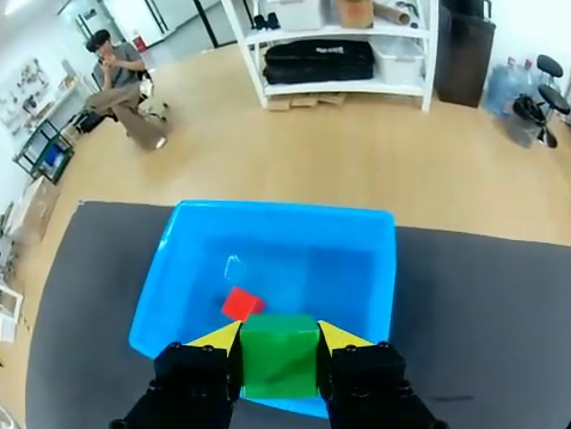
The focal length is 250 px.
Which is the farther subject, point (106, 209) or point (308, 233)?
point (106, 209)

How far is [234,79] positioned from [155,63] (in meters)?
1.955

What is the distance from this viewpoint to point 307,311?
0.790 ft

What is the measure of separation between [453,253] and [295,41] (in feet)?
5.771

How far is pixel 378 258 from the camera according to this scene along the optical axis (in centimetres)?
24.9

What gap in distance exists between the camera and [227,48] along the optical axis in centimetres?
269.6

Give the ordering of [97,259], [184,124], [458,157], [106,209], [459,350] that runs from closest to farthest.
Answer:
[459,350] → [97,259] → [106,209] → [458,157] → [184,124]

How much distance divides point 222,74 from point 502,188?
8.177 ft

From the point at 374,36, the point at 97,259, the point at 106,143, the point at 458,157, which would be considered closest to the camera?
the point at 97,259

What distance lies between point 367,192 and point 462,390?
103.5cm

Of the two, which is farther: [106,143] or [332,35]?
[106,143]

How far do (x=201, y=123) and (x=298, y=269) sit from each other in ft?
5.998

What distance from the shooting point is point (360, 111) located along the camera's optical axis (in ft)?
4.743

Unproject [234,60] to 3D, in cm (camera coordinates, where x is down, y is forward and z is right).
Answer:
(-170.1, 236.7, -55.3)

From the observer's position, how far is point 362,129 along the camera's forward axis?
1354mm

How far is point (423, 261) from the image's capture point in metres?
0.239

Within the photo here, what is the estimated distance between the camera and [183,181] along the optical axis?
1.490m

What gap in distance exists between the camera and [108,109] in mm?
1476

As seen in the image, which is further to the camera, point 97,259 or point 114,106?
point 114,106

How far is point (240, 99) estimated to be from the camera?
72.14 inches

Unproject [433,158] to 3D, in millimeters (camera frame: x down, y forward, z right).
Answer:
(-309, 1147, 769)

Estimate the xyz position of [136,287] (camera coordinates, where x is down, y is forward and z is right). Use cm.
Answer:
(10.1, 30.9, -21.5)

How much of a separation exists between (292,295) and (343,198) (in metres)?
0.943
